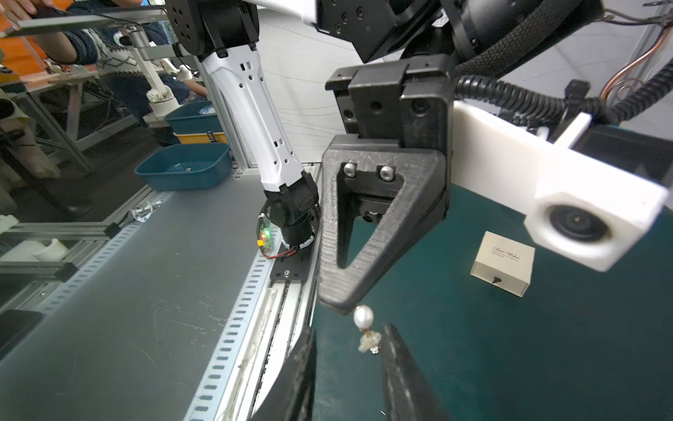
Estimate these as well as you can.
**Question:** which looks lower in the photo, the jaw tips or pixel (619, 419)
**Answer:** pixel (619, 419)

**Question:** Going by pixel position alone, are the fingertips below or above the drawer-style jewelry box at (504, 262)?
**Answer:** below

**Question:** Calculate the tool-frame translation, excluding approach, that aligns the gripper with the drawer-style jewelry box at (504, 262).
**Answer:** 28.5 cm right and 17.5 cm down

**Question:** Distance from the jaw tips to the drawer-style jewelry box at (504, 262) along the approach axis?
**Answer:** 26.6 cm

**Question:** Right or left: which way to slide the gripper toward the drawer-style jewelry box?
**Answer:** right

